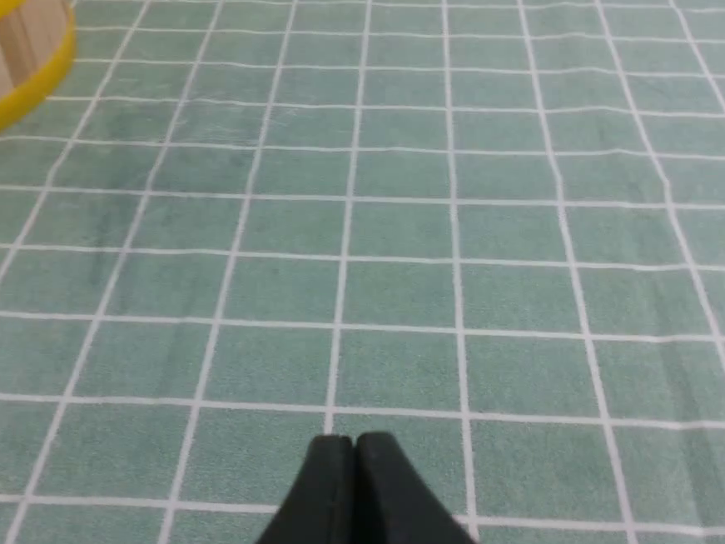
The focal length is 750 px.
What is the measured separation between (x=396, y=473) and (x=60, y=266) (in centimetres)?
26.6

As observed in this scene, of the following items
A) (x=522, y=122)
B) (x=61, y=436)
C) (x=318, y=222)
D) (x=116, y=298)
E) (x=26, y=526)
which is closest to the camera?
(x=26, y=526)

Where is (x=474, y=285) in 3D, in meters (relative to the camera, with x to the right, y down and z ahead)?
(0.047, 0.006, 0.321)

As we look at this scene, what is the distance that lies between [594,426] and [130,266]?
0.200 meters

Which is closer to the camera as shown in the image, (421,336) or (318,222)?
(421,336)

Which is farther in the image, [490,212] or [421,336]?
[490,212]

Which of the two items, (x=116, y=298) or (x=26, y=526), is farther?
(x=116, y=298)

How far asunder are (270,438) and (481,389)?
0.263 ft

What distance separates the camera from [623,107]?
0.416 m

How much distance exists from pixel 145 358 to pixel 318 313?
71 millimetres

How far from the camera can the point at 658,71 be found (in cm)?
44.2

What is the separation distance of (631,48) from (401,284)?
0.240 m

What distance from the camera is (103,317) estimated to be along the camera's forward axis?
0.997 feet

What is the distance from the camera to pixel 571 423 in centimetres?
27.1

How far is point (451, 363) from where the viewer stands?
29.0 centimetres

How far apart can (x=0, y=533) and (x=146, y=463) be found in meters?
0.050

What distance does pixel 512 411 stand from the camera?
0.274 meters

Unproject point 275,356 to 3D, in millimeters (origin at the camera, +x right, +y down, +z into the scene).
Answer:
(-34, 33, 292)

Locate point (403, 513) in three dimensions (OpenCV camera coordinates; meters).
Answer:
(0.005, 0.028, 0.088)

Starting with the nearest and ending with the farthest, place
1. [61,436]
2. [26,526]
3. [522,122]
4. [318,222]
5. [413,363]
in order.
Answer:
[26,526], [61,436], [413,363], [318,222], [522,122]

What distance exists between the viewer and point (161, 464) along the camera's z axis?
0.255 m

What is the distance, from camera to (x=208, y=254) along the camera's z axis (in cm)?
33.3

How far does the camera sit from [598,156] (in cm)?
38.5
